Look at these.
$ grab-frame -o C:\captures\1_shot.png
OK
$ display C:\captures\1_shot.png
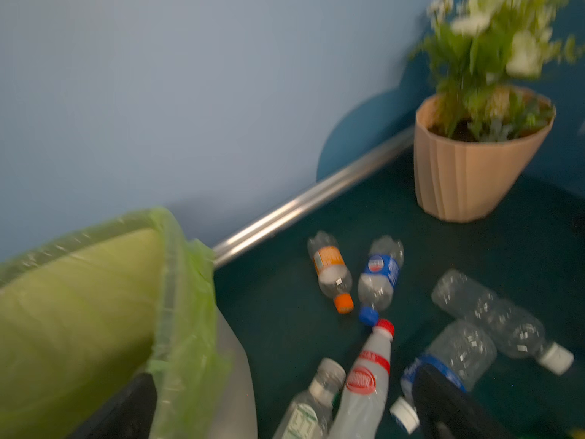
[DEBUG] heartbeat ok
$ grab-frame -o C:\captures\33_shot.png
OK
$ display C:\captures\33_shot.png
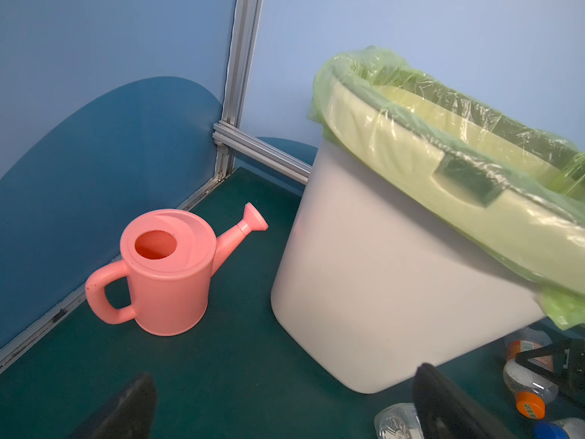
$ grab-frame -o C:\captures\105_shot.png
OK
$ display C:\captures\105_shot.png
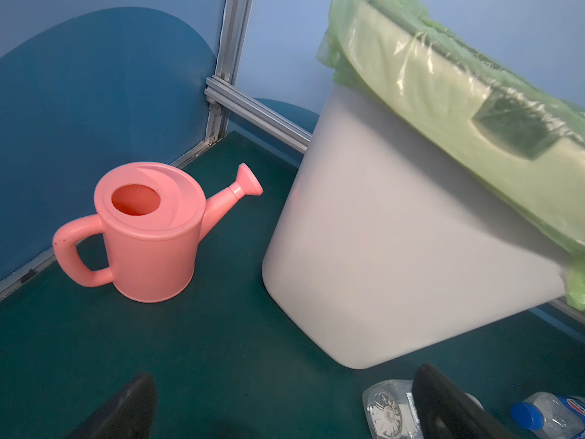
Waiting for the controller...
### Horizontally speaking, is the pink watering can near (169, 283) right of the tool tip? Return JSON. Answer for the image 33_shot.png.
{"value": false}

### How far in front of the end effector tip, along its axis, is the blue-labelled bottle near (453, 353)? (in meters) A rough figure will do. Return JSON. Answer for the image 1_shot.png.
{"value_m": 0.18}

